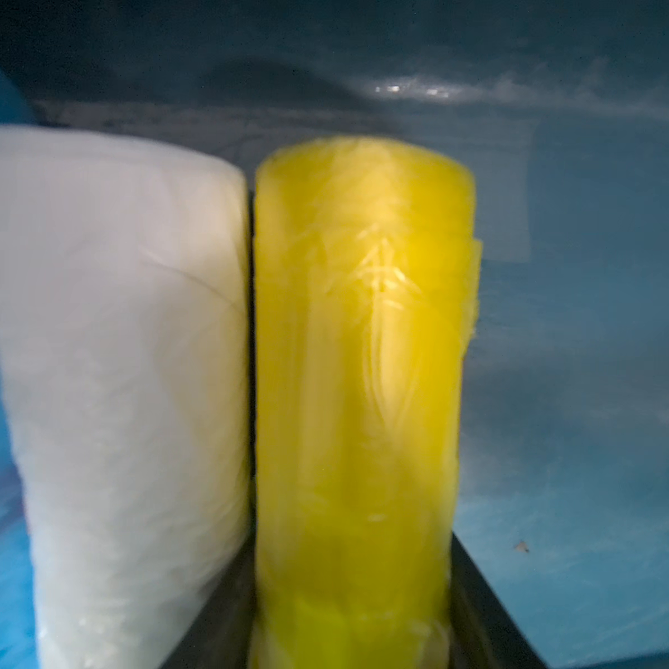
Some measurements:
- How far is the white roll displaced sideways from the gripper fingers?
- The off-center distance of the white roll from the gripper centerline is 4.4 centimetres left.
